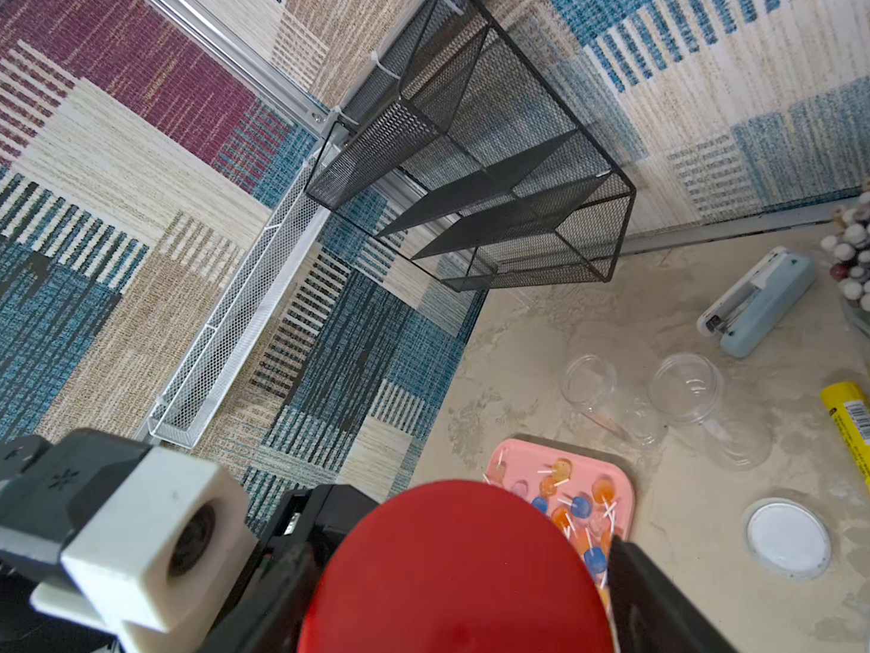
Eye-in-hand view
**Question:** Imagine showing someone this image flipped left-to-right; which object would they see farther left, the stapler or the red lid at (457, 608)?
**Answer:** the stapler

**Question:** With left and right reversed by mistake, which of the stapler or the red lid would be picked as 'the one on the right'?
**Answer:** the red lid

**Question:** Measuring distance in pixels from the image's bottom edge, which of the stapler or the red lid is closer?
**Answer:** the red lid

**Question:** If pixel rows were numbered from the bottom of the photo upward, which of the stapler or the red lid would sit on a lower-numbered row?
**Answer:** the red lid

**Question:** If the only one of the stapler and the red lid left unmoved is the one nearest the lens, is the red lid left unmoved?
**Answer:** yes

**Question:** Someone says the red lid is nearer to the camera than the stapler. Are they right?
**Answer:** yes

